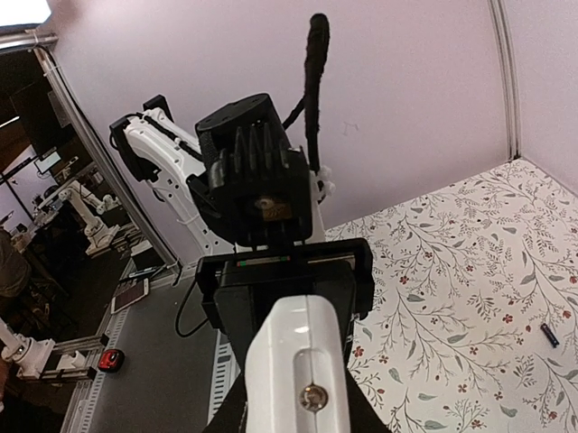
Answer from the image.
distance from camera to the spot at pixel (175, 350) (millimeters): 602
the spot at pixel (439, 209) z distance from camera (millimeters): 646
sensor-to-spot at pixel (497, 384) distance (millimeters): 313
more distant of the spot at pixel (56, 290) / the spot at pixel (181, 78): spot at pixel (56, 290)
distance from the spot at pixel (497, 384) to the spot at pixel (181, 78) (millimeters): 789
